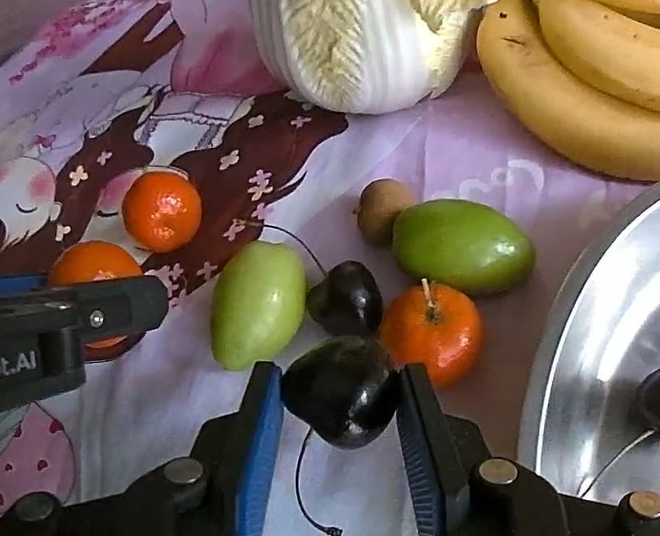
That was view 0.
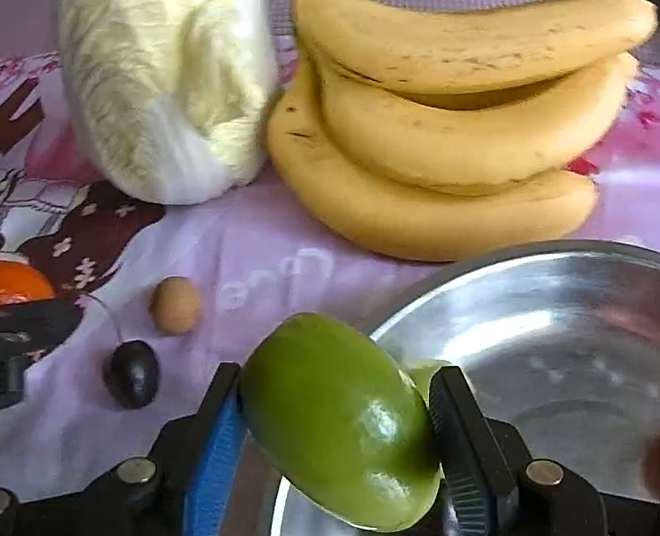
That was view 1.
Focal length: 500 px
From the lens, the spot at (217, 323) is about 23.4 cm away.
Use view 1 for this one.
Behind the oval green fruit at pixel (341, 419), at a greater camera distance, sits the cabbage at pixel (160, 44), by 8.3 cm.
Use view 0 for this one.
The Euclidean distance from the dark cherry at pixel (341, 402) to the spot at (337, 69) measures 16.4 cm.
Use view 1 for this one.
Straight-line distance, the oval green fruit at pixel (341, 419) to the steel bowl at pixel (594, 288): 15.2 cm.
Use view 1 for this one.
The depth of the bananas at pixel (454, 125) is 20.8 cm.
